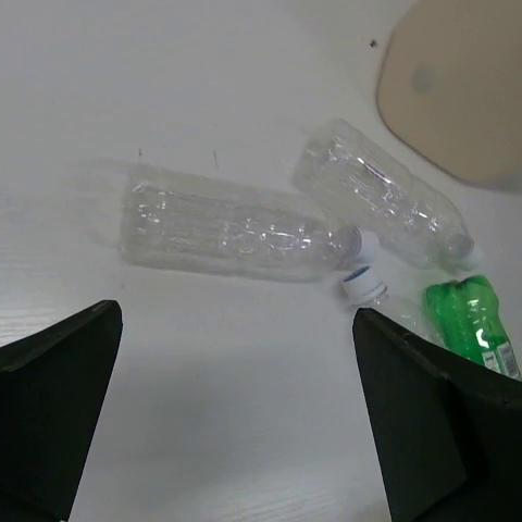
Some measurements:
- If the arm slides the green bottle near column 463, row 309 to the right in the image, does that move it toward or away from the white cap near column 362, row 285?
- Away from.
- Which way should the wrist camera pan, right or left, to bring the white cap near column 362, row 285 to the middle of the image?
- Right.
